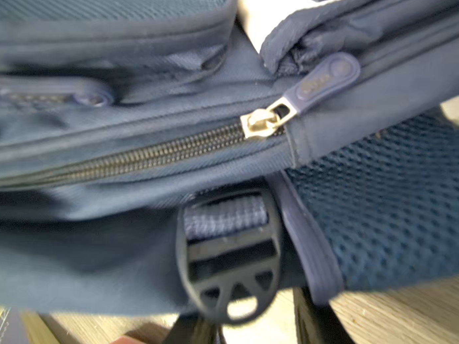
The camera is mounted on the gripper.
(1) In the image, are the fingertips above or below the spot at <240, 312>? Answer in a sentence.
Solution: In the image, the fingertips are above the spot at <240, 312>.
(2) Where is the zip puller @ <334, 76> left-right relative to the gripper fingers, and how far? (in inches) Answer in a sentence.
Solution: To be in line with the zip puller @ <334, 76>, the fingertips should slide 0.8 in to the right.
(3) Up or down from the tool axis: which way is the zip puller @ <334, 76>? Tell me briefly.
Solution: Move the gripper up.
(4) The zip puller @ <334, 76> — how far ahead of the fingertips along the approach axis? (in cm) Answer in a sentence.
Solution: The fingertips would draw level with the zip puller @ <334, 76> after a forward move of 0.5 cm.
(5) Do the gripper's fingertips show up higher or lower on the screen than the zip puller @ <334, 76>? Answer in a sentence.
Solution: The gripper's fingertips are lower in the frame.
